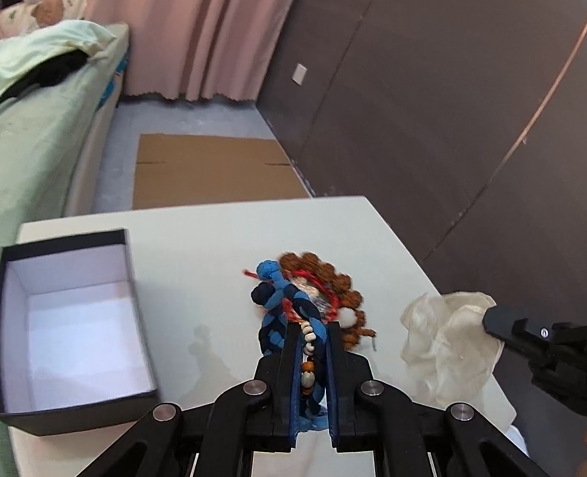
Out of point x=149, y=113 and point x=389, y=8, which is closer in?
Answer: point x=389, y=8
What distance separates the table at x=212, y=257 from the camera, in inches? Roughly is fine. Just the number.
Answer: 10
the camera and point x=167, y=95 more than 70 inches apart? Yes or no?
Answer: No
